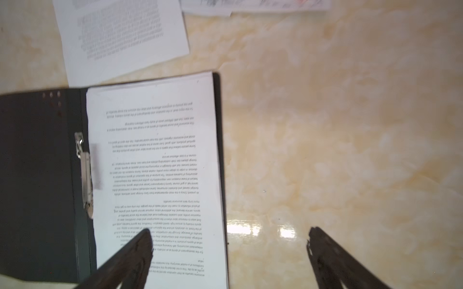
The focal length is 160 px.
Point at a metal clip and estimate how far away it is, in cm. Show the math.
Location: (82, 154)
Endpoints: (80, 132), (91, 218)
Size in pixels = sqrt((91 - 80)**2 + (218 - 132)**2) = 87 px
Actual size ~ 13.2 cm
Distance = focal length * actual size / size in pixels = 160 * 13.2 / 87 = 24.3 cm
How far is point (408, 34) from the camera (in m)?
0.20
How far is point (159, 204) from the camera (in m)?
0.25
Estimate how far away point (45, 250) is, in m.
0.28
